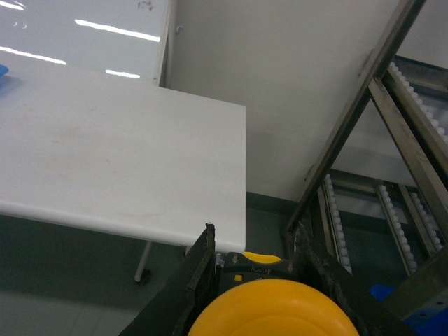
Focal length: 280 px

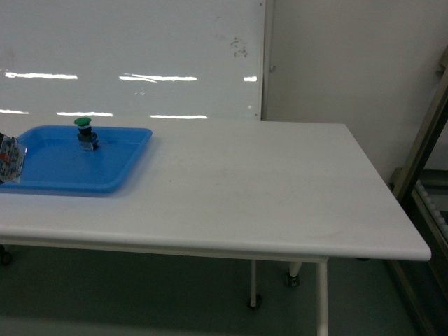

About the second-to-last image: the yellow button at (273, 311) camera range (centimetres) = 6.2
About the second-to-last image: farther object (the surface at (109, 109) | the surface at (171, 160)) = surface at (109, 109)
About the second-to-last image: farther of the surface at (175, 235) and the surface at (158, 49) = surface at (158, 49)
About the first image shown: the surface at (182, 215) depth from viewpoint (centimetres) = 45.0
